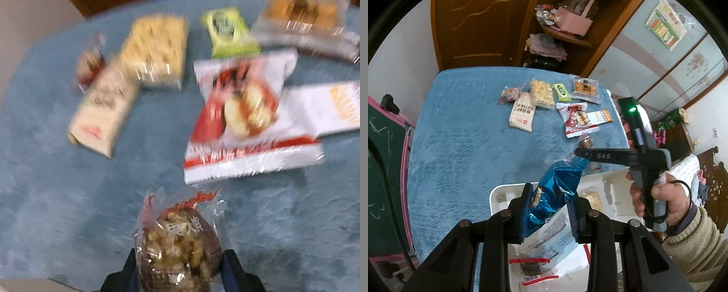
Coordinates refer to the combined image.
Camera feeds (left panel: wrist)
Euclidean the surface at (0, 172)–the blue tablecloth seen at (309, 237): 42.7cm
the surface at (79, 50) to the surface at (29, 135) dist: 15.3cm
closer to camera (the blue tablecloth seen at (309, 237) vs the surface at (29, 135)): the blue tablecloth seen at (309, 237)
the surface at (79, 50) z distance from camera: 31.1cm
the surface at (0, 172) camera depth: 28.3cm
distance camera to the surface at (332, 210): 14.3cm
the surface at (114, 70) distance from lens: 24.3cm
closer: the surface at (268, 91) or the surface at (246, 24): the surface at (268, 91)
